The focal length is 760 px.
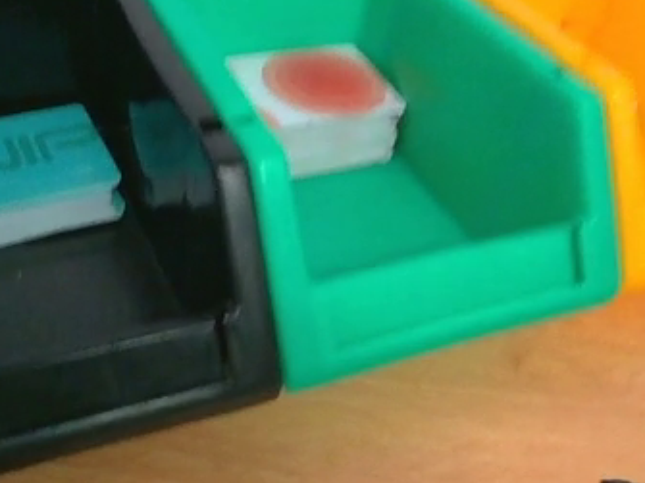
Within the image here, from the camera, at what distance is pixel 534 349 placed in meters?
0.272

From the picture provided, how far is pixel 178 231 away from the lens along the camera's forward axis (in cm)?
23.5

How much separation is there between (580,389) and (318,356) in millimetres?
103

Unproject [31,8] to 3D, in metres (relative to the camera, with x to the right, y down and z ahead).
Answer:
(-0.110, -0.088, 0.275)

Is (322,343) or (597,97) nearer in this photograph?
(322,343)

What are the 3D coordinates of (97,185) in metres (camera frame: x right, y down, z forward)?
(-0.083, -0.020, 0.269)

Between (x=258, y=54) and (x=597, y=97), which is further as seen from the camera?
(x=258, y=54)

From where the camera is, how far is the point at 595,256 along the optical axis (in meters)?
0.251

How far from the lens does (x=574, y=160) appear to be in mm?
250

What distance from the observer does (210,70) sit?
22.8 centimetres

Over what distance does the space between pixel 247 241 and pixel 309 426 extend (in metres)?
0.069

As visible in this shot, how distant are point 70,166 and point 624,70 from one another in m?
0.263

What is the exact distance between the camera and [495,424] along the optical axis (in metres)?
0.246

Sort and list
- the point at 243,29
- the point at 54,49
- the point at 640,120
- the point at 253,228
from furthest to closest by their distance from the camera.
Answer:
1. the point at 640,120
2. the point at 243,29
3. the point at 54,49
4. the point at 253,228

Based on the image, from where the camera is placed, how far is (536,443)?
9.55 inches

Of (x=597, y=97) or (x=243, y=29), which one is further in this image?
(x=243, y=29)

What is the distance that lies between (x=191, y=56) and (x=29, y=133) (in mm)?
91

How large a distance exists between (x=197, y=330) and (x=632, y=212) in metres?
0.147

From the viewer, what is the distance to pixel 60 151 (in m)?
0.279

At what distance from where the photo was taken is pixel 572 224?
249mm

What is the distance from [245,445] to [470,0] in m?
0.184

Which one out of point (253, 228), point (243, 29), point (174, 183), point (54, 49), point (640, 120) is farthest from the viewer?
point (640, 120)

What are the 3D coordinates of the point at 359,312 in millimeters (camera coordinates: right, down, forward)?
(10, 20, 217)
